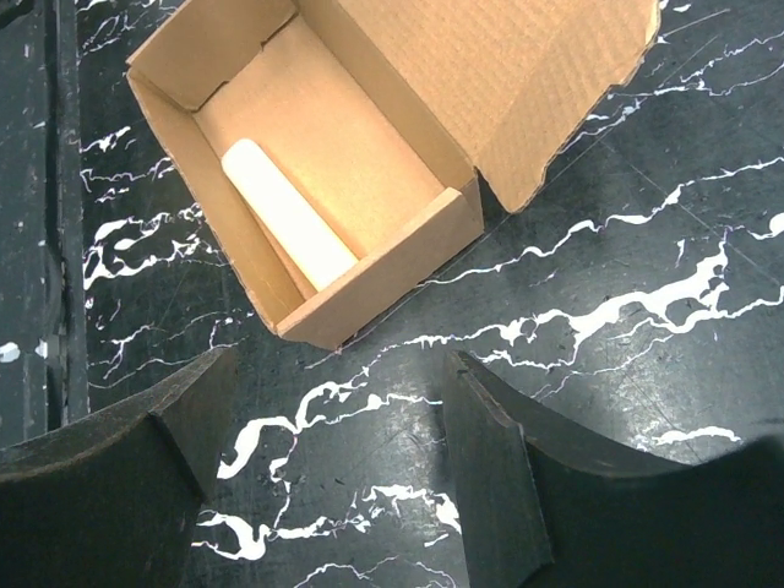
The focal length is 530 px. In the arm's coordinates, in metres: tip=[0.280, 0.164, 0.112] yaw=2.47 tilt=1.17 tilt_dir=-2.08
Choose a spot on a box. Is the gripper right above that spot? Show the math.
Box: at (398, 97)
Spot straight below the gripper: (421, 391)
Error right in the image ≈ 0.004 m
Error up in the image ≈ 0.125 m
Image right, in the arm's axes = (cos(yaw), sin(yaw)) = (cos(2.47), sin(2.47)) = (-0.783, 0.622)
Image up, in the arm's axes = (-sin(yaw), cos(yaw)) = (-0.622, -0.783)
Move = error right × image right + error up × image up = 0.004 × (-0.783, 0.622) + 0.125 × (-0.622, -0.783) = (-0.081, -0.095) m
New position = tip + move = (0.280, 0.164) + (-0.081, -0.095) = (0.199, 0.069) m
Distance to move = √((-0.081)² + (-0.095)²) = 0.125 m
Lined up (within 0.02 m)? 0.125 ≥ 0.02, so no
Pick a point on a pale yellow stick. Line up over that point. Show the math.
Pale yellow stick: at (320, 254)
Spot straight below the gripper: (421, 391)
Error right in the image ≈ -0.042 m
Error up in the image ≈ 0.065 m
Image right, in the arm's axes = (cos(yaw), sin(yaw)) = (cos(2.47), sin(2.47)) = (-0.783, 0.622)
Image up, in the arm's axes = (-sin(yaw), cos(yaw)) = (-0.622, -0.783)
Move = error right × image right + error up × image up = -0.042 × (-0.783, 0.622) + 0.065 × (-0.622, -0.783) = (-0.008, -0.077) m
New position = tip + move = (0.280, 0.164) + (-0.008, -0.077) = (0.272, 0.087) m
Distance to move = √((-0.008)² + (-0.077)²) = 0.077 m
Lined up to begin with (within 0.02 m)? 0.077 ≥ 0.02, so no
